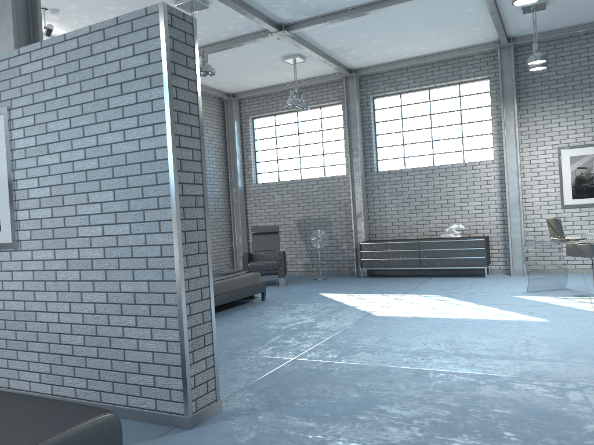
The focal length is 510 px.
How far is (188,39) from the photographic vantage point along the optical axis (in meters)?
3.18

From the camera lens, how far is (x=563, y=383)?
339 cm

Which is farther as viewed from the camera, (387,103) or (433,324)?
(387,103)

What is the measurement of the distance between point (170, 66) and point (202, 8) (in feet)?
13.2

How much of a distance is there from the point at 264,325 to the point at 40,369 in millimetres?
2653

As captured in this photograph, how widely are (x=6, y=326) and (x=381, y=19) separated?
245 inches

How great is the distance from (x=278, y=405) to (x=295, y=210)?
25.2ft

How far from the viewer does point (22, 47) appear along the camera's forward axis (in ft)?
11.7

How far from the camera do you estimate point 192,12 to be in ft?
21.3

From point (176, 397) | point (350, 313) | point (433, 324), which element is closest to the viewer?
point (176, 397)

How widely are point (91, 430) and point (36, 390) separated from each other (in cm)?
158

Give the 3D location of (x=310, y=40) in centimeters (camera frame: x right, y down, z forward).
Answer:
(21, -288, 813)

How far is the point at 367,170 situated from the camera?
10104mm

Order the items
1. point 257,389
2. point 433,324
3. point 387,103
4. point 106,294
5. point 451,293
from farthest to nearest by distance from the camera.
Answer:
point 387,103 → point 451,293 → point 433,324 → point 257,389 → point 106,294

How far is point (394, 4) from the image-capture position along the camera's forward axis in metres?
6.67

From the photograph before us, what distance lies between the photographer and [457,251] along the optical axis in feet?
29.1

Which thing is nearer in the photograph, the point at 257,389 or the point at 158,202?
the point at 158,202

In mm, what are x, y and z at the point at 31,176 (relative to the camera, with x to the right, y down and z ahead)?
(-1844, -320, 3575)

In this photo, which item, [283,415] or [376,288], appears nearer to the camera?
[283,415]

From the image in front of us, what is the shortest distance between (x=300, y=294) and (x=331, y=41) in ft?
13.4

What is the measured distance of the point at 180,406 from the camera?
9.96ft

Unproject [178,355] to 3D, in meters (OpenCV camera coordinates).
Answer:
(-0.70, 0.78, 3.03)

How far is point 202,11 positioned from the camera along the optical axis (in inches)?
267
